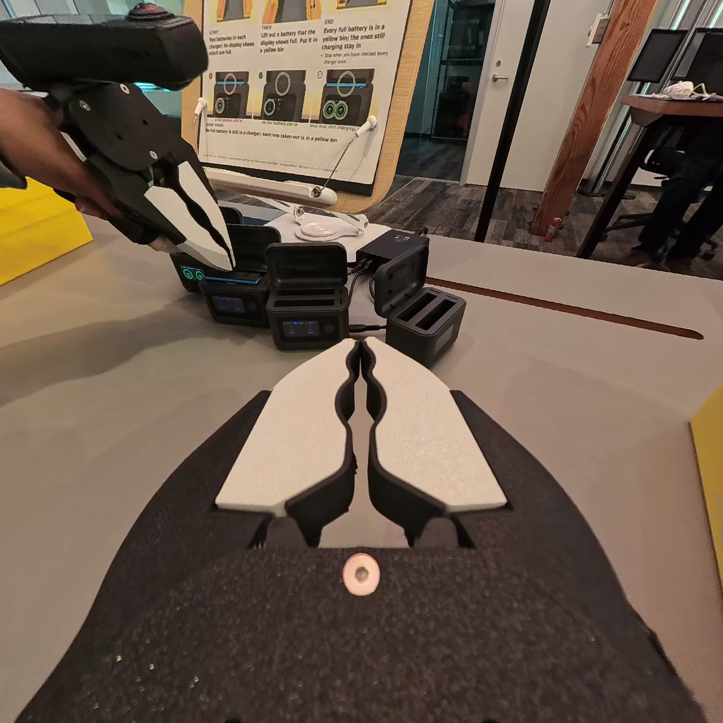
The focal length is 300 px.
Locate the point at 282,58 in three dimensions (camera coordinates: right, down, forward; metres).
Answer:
(-0.091, -0.347, 0.348)

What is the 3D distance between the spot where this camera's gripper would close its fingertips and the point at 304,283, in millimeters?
192

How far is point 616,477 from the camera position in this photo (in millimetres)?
210

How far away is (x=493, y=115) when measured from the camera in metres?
3.042

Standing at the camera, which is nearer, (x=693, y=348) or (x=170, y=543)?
(x=170, y=543)

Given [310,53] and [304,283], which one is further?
[310,53]

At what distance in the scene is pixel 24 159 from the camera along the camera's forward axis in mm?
216

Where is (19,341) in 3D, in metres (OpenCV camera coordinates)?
(-0.357, -0.021, 0.316)

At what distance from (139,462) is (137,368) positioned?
11.1 cm

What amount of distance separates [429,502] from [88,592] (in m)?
0.210

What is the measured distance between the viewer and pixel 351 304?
0.372 m

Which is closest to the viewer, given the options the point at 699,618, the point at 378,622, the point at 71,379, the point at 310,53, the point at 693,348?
the point at 378,622

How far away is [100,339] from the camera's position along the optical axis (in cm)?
31.8

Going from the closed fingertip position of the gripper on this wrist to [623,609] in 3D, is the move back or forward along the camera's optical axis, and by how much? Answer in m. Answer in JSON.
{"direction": "back", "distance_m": 0.095}

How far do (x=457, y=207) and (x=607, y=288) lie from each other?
9.414ft

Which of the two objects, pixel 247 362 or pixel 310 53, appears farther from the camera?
pixel 310 53

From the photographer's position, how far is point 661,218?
5.831 ft

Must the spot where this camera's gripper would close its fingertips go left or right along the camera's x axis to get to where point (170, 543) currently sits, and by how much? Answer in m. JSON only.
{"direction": "left", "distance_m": 0.036}

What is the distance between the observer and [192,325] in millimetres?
339

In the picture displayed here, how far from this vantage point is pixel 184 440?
0.231m

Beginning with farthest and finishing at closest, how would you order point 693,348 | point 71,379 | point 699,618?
point 693,348 > point 71,379 > point 699,618

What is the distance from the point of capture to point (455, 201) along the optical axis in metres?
3.016

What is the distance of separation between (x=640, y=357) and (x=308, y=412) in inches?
14.33

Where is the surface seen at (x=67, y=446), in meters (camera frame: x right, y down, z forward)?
(-0.219, 0.063, 0.226)

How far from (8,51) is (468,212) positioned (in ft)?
10.045

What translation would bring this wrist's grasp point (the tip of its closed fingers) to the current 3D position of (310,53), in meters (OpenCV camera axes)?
(-0.056, -0.330, 0.189)

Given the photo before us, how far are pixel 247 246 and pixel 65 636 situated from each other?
12.58 inches
